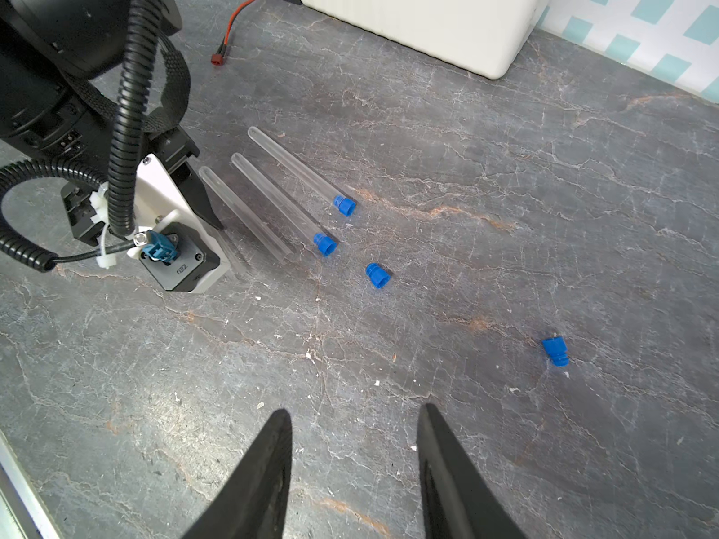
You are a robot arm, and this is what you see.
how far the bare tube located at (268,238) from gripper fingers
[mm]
242 mm
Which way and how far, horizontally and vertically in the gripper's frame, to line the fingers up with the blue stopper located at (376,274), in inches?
right by 0.9 in; down by 1.9 in
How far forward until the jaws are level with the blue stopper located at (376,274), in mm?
186 mm
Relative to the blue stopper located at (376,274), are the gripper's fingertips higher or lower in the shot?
lower
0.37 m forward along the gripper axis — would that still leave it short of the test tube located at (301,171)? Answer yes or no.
no
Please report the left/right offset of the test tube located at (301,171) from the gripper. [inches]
left by 2.3 in
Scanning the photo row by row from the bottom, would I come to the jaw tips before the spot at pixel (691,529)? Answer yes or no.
no
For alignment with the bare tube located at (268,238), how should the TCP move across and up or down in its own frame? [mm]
left by 86 mm; down by 31 mm
